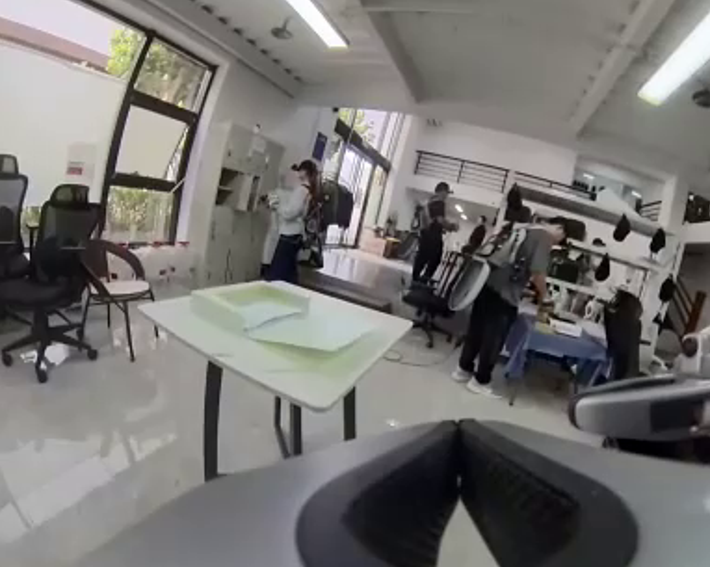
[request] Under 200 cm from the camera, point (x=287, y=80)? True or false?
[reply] False.
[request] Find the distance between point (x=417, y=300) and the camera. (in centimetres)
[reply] It's roughly 296.8 cm from the lens.
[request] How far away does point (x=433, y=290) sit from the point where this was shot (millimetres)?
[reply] 3006 mm.
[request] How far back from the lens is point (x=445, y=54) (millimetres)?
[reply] Its depth is about 2195 mm.
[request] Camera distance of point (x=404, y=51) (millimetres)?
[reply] Somewhere near 2355 mm.
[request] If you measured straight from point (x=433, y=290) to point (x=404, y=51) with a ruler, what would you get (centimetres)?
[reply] Around 256.6 cm.
